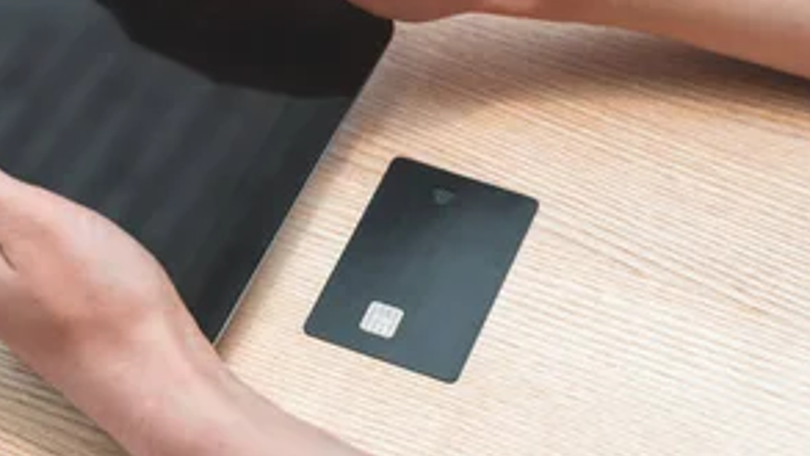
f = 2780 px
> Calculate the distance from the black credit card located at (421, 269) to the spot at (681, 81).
Approximately 13.0 cm
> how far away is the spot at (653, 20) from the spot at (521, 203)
Approximately 8.7 cm
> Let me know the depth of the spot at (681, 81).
Approximately 101.3 cm
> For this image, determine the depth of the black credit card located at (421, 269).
Approximately 95.5 cm
